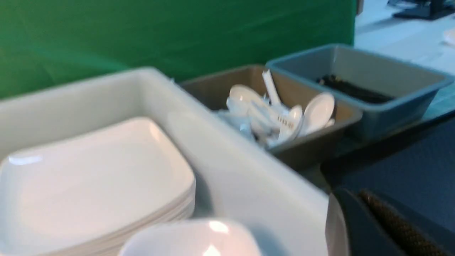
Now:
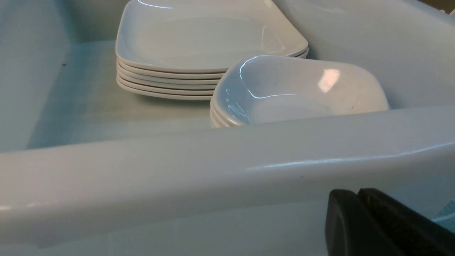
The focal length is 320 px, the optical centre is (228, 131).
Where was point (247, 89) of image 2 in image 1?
out of view
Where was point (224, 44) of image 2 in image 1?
[115, 184]
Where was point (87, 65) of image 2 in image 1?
out of view
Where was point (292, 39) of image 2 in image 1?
[181, 165]
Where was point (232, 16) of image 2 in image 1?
[119, 143]
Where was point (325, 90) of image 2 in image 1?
[213, 254]
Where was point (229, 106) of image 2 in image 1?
out of view
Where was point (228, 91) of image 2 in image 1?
out of view
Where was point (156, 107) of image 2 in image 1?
out of view
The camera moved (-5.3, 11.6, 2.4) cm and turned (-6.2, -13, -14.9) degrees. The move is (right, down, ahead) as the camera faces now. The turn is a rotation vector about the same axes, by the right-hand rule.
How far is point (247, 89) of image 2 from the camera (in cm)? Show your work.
Match in image 1: out of view, so can't triangulate
Estimated depth ≈ 26.7 cm
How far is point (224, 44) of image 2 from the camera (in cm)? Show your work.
Match in image 1: (115, 184)
Lens distortion: small
Corrected for the turn = (115, 184) rotated by (6.2, 13, 14.9) degrees = (187, 127)
Parallax in y = 127 - 44 = 83 px
Pixels from centre = 127 - 131 = -4 px
Depth = (focal length * move down - pixels from centre * move ahead) / parallax = (320 * 11.6 - (-4) * 2.4) / 83 = (3712 - (-9.6)) / 83 = 3721.6 / 83 = 44.8 cm
